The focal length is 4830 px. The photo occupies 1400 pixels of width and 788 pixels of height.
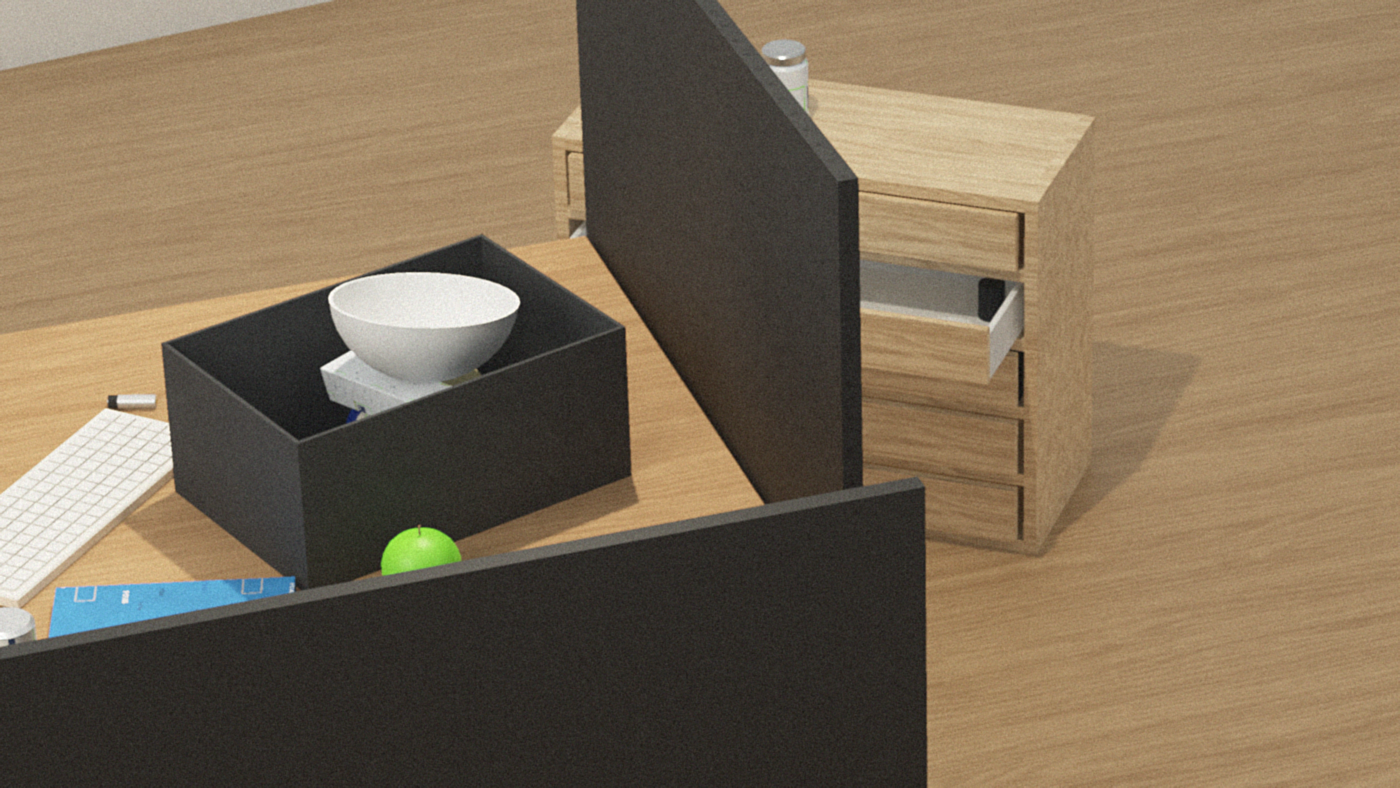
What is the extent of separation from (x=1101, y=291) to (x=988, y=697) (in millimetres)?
1108

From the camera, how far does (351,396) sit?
4.837m

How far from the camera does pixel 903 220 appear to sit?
6.175 meters

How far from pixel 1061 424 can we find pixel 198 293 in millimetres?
1411

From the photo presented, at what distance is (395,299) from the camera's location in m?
4.868

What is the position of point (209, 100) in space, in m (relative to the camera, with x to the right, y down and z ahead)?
(-0.778, -0.466, 7.660)

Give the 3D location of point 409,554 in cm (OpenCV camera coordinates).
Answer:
(-27.8, 15.3, 461.3)

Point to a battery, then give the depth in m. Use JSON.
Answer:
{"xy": [131, 401], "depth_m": 5.007}

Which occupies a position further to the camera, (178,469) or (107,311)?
(107,311)

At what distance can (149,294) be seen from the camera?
7081mm

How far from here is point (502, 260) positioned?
4.940 metres

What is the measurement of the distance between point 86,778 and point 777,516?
64.8 cm

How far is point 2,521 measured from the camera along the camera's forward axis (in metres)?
4.785

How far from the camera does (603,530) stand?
15.644 feet

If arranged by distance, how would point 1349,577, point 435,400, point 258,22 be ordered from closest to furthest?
point 435,400
point 1349,577
point 258,22

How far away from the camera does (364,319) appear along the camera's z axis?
4716 mm

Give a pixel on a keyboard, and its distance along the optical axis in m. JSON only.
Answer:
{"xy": [78, 498], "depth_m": 4.820}

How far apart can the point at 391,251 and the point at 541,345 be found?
227.8 cm

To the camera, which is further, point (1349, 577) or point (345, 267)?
point (345, 267)
